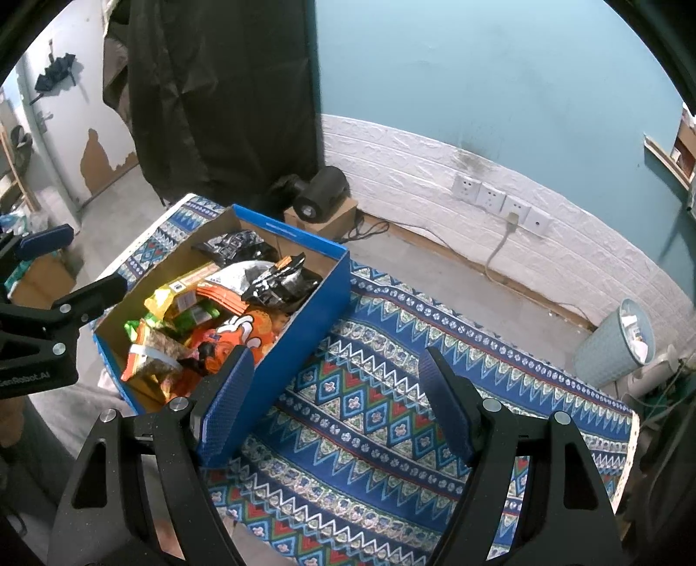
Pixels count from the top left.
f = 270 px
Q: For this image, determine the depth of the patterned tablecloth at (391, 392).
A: 0.317 meters.
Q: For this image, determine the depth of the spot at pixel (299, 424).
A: 0.282 meters.
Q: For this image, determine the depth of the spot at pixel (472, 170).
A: 0.680 meters.
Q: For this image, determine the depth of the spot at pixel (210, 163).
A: 0.605 meters.
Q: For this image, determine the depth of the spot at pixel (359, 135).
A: 0.815 meters.
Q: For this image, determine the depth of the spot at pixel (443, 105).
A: 0.588 meters.
